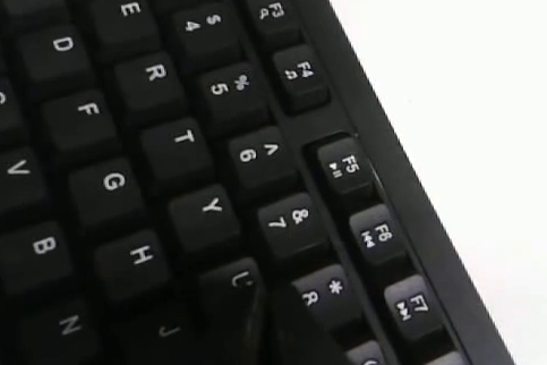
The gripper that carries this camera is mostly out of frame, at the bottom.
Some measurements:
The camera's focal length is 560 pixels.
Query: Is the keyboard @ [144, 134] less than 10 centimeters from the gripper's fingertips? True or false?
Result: True.
